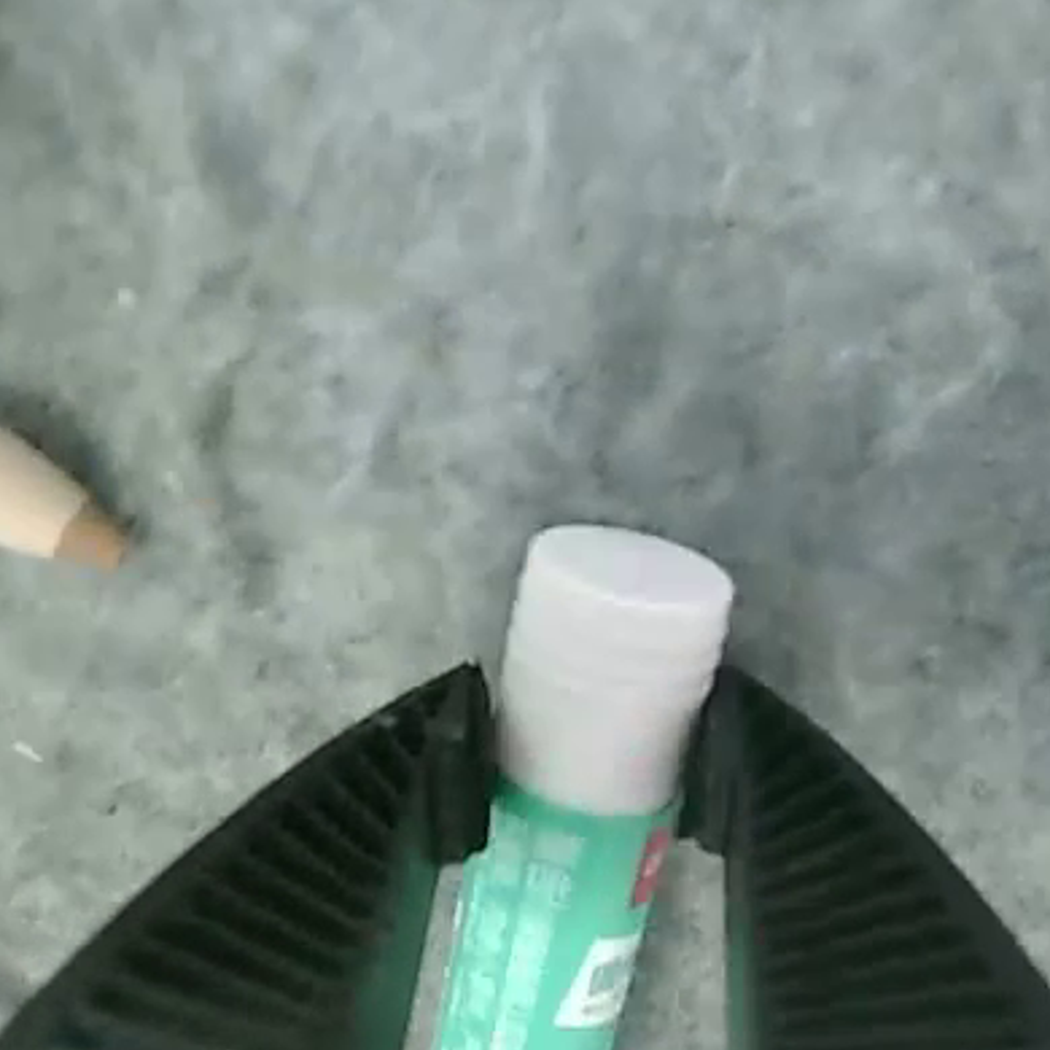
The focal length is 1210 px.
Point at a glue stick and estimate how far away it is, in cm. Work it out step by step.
Location: (577, 814)
Edges: (488, 838), (656, 876)
Size in pixels = sqrt((656 - 488)**2 + (876 - 838)**2) = 172 px
True size ~ 1.7 cm
Depth = focal length * true size / size in pixels = 1210 * 1.7 / 172 = 12.0 cm
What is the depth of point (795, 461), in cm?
12.7
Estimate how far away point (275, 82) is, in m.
0.12
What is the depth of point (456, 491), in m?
0.13
